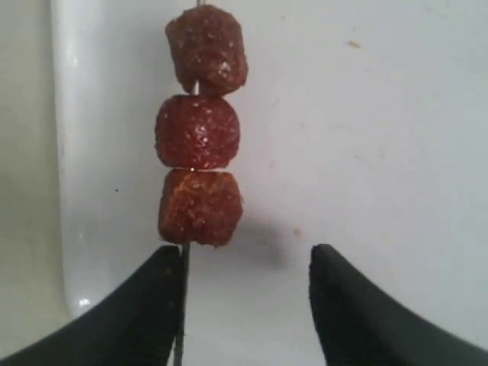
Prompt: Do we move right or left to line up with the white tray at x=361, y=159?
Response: right

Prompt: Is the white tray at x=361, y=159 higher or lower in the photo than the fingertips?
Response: higher

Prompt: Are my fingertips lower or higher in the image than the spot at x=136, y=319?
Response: higher

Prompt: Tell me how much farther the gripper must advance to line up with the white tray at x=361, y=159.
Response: 15 mm

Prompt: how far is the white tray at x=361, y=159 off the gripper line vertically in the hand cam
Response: 33 mm up

